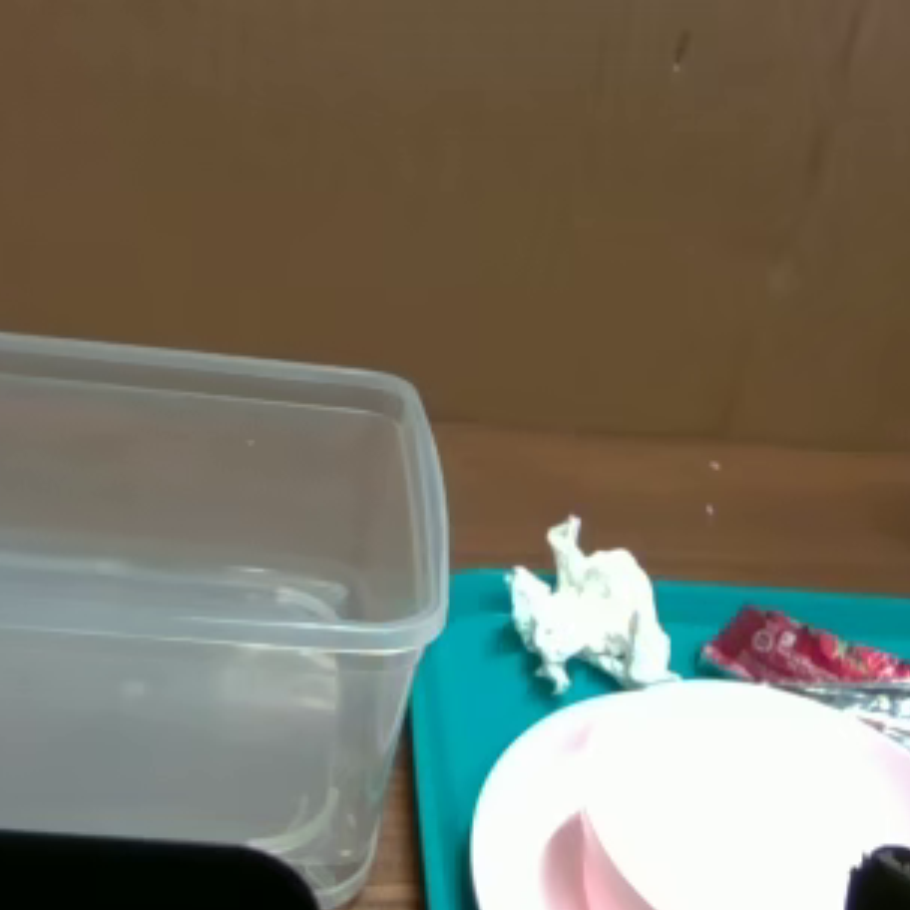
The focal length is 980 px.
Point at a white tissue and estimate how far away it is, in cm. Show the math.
Location: (585, 624)
Endpoints: (557, 526), (605, 671)
Size in pixels = sqrt((605 - 557)^2 + (671 - 526)^2) = 153 px
True size ≈ 6.8 cm
Distance from the camera = focal length * true size / size in pixels = 980 * 6.8 / 153 = 43.6 cm
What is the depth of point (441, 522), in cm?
29.4
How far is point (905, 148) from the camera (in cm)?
56.9
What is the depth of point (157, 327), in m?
0.586
